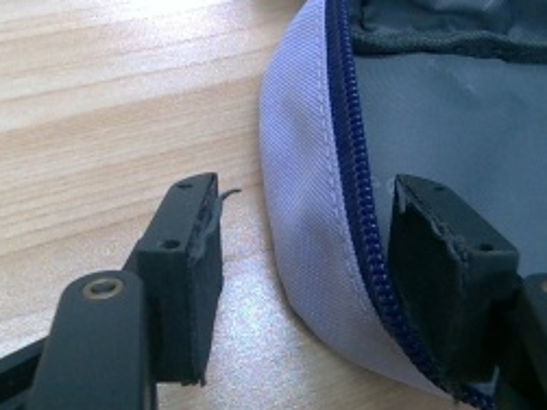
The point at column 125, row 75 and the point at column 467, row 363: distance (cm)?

Approx. 11.8 cm

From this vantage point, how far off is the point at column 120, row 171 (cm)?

Approx. 12.5 cm

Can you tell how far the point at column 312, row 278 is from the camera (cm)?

Approx. 9.1 cm

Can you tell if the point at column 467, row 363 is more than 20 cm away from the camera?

Nope

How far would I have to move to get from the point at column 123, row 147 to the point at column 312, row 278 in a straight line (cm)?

Approx. 6.8 cm

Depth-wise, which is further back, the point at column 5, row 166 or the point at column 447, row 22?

The point at column 447, row 22

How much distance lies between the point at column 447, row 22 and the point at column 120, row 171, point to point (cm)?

Approx. 10.9 cm

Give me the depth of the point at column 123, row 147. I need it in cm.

Approx. 12.9 cm

